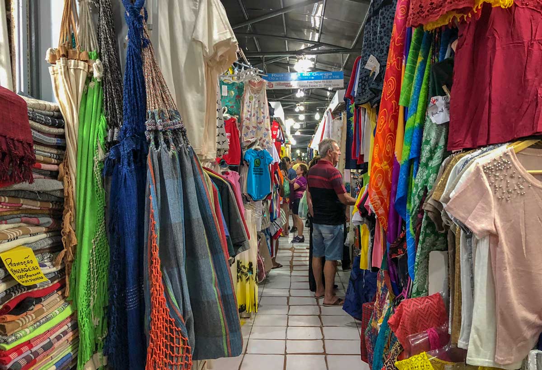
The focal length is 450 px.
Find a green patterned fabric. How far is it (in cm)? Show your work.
Pixel: (428, 179)
Edge pixels: (419, 296), (440, 62)
Apparent size = sqrt((440 - 419)^2 + (296 - 62)^2) = 235 px
Physical size: about 104.2 cm
Depth = focal length * physical size / apparent size = 450 * 104.2 / 235 = 199.5 cm
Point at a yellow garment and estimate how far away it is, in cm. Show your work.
Pixel: (364, 247)
Edge pixels: (363, 224), (365, 269)
Apparent size = sqrt((365 - 363)^2 + (269 - 224)^2) = 45 px
Physical size: about 32.6 cm
Depth = focal length * physical size / apparent size = 450 * 32.6 / 45 = 326.0 cm
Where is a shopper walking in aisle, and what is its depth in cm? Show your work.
Pixel: (328, 218)
Edge pixels: (326, 306), (328, 138)
Apparent size = sqrt((328 - 326)^2 + (306 - 138)^2) = 168 px
Physical size: about 176.0 cm
Depth = focal length * physical size / apparent size = 450 * 176.0 / 168 = 471.4 cm
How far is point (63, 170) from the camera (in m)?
1.876
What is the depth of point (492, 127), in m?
1.811
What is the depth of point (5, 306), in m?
1.579
